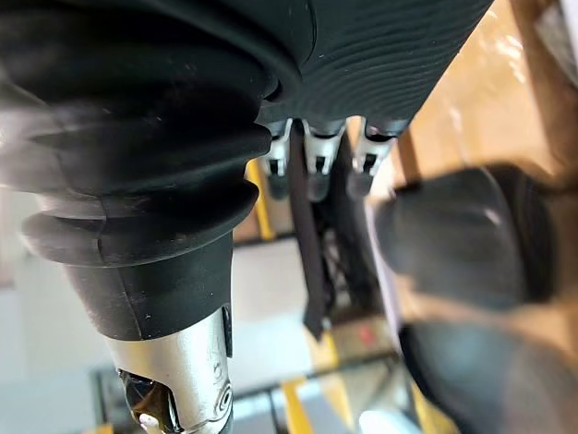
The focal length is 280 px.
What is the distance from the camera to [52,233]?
0.184 feet

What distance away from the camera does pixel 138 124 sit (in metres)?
0.048

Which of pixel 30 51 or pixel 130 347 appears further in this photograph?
pixel 130 347

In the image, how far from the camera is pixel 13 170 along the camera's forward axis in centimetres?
4.8

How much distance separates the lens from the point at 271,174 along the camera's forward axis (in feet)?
0.520

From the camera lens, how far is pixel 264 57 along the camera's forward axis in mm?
56

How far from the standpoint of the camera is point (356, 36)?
6.0 cm

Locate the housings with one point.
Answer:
(462, 235)

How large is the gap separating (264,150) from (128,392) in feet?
0.261

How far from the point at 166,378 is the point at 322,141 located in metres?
0.122

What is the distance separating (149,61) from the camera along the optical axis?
0.144 ft

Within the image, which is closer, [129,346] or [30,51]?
[30,51]

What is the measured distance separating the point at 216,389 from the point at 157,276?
51 millimetres

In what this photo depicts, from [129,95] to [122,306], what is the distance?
0.160ft

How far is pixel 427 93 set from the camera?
0.089m

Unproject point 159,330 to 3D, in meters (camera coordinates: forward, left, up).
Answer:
(0.073, 0.035, -0.030)

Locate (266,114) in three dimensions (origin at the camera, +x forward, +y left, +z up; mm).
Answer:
(92, 7, 33)

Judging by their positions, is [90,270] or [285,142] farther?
[285,142]
